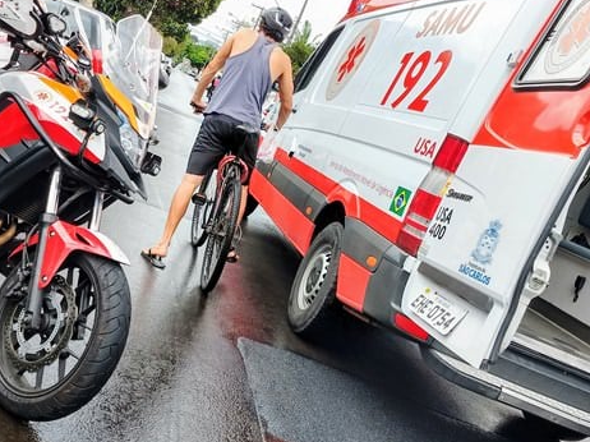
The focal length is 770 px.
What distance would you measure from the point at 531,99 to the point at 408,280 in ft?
3.40

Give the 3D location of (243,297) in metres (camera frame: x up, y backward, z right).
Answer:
(-0.55, -5.53, -0.38)

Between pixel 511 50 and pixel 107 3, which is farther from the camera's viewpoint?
pixel 107 3

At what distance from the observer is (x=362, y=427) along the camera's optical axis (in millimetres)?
4053

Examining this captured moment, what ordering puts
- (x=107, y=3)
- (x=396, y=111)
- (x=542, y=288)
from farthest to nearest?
(x=107, y=3) > (x=396, y=111) > (x=542, y=288)

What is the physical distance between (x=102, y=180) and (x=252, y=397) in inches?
57.0

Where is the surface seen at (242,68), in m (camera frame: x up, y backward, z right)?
(1.08, -5.36, -0.37)

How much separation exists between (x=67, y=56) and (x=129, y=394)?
4.92 feet

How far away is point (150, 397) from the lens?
347 cm

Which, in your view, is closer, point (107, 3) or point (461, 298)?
point (461, 298)

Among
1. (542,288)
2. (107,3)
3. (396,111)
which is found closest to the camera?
(542,288)

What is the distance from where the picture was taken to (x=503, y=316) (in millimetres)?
3270

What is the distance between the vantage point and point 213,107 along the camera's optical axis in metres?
5.36

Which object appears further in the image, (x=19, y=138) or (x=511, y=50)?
(x=511, y=50)

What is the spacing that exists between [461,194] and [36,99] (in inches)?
77.6

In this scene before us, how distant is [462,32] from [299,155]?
2.30 metres

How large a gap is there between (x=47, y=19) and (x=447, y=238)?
2031 millimetres

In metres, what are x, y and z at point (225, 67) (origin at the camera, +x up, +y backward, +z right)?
(1.12, -5.54, -0.51)

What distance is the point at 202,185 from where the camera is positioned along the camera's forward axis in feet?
19.1

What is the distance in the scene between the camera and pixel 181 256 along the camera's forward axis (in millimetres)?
6071

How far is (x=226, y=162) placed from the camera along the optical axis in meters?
5.42

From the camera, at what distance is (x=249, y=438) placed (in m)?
3.43

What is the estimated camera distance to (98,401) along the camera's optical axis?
3.26m
